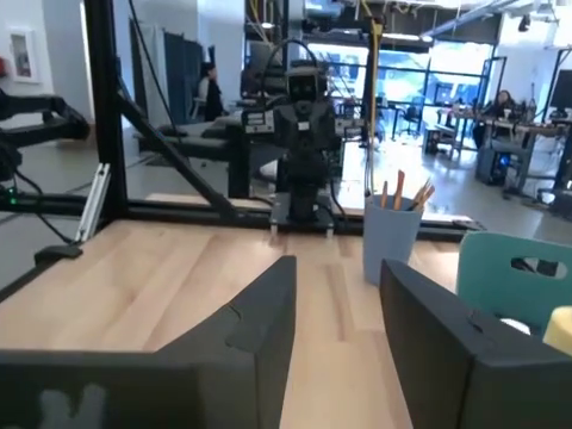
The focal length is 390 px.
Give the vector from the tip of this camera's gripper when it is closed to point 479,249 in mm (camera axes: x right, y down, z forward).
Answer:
(218, 23, 343)

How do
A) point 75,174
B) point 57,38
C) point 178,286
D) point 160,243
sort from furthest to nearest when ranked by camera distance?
point 57,38 > point 75,174 > point 160,243 > point 178,286

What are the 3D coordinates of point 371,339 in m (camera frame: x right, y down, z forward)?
(0.100, 0.145, 0.442)

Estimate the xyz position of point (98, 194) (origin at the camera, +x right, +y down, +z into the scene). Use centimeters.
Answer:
(-33.1, -3.5, 70.0)

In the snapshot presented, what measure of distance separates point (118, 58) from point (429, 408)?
73.9 cm

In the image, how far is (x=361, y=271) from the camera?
60.5cm

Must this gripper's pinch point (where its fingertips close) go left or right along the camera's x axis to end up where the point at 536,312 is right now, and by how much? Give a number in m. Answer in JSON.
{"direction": "right", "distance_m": 0.281}

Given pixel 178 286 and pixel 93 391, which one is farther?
pixel 178 286

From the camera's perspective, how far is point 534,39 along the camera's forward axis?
4772 mm

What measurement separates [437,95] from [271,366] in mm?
5772

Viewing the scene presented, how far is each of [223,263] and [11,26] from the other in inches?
226.96

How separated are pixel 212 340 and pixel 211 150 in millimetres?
1293

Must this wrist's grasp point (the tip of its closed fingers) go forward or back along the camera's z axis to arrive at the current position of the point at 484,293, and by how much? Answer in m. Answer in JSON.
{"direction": "forward", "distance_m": 0.345}

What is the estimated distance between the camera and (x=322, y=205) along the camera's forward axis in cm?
77.3

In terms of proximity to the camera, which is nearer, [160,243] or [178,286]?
[178,286]

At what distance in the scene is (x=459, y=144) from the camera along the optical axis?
17.606ft

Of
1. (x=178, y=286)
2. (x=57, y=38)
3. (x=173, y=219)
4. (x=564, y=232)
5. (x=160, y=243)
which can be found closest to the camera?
(x=178, y=286)

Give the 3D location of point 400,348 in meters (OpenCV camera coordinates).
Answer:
(0.027, 0.032, 0.089)

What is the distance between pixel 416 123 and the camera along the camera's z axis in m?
5.261

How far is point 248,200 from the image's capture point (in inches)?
36.20

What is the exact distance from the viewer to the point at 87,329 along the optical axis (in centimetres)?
43.5

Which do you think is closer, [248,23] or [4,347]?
[4,347]

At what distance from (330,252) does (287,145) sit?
0.208 metres

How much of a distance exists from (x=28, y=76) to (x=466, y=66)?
569.6cm

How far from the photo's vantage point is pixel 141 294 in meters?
0.509

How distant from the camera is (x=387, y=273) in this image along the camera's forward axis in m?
0.098

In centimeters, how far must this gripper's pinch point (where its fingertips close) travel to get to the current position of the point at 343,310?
40.8
